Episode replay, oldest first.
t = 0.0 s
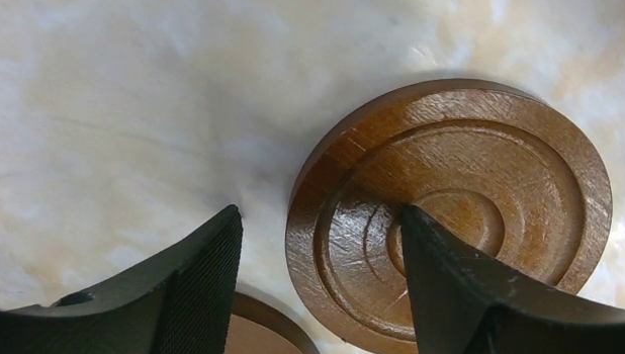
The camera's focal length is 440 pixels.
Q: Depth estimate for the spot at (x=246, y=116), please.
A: 139 mm
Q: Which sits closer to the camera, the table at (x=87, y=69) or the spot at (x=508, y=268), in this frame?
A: The spot at (x=508, y=268)
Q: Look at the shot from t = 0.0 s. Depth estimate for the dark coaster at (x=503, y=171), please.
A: 140 mm
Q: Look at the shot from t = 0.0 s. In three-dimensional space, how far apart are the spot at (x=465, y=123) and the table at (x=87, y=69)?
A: 117 mm
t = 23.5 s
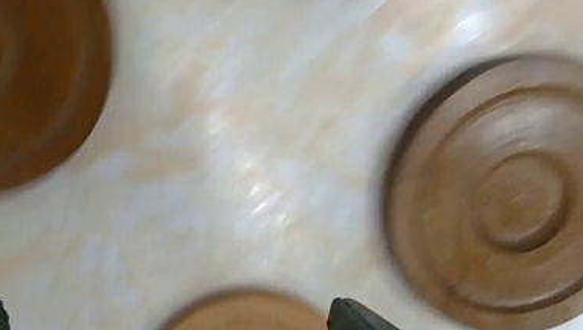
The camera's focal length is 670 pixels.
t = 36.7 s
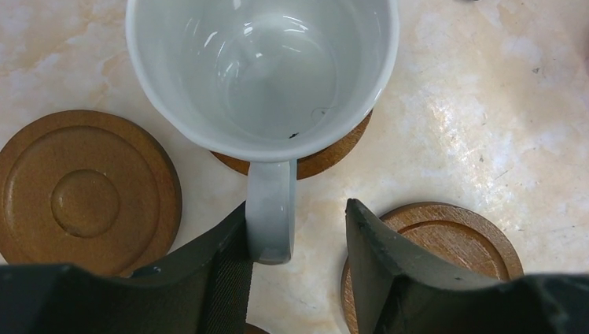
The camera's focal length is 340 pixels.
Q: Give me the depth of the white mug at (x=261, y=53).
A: 182 mm
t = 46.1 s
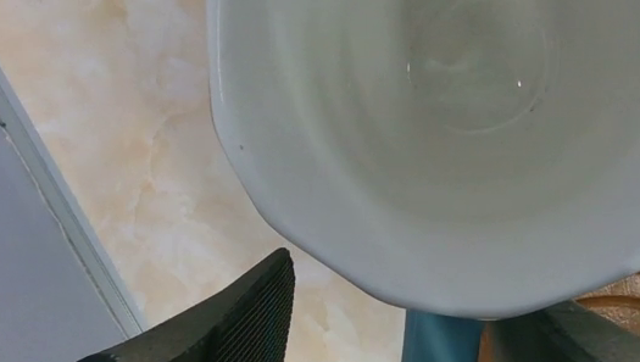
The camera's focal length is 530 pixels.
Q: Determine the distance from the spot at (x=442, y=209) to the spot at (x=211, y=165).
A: 158 mm
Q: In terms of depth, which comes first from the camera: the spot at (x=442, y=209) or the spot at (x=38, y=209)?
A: The spot at (x=442, y=209)
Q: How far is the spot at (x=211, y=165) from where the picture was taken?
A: 228 mm
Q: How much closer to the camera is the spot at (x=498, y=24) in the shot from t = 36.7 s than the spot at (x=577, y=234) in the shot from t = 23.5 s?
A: 86 mm
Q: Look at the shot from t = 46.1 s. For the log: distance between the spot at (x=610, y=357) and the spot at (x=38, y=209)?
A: 312 mm
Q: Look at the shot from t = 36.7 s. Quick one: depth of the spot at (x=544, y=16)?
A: 202 mm
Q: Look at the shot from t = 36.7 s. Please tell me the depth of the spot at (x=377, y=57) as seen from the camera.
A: 116 mm
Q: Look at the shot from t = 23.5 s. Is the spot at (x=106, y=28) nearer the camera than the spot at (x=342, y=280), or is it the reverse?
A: The spot at (x=106, y=28)
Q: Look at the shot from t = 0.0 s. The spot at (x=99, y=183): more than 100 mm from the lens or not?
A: Yes
